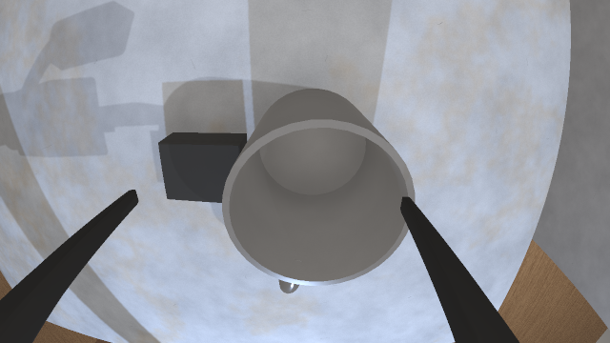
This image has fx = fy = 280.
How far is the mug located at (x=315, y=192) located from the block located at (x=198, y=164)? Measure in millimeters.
From the mug located at (x=315, y=192) to the block located at (x=198, y=164) it is 86 mm.
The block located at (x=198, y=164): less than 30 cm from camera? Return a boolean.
true
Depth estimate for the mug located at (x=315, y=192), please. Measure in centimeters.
The mug located at (x=315, y=192) lies at roughly 20.8 cm from the camera.
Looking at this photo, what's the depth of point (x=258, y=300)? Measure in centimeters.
The estimated depth of point (x=258, y=300) from the camera is 26.2 cm.
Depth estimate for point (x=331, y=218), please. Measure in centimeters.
In this image, the depth of point (x=331, y=218) is roughly 17.6 cm.
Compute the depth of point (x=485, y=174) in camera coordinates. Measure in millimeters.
The camera sees point (x=485, y=174) at a depth of 208 mm.
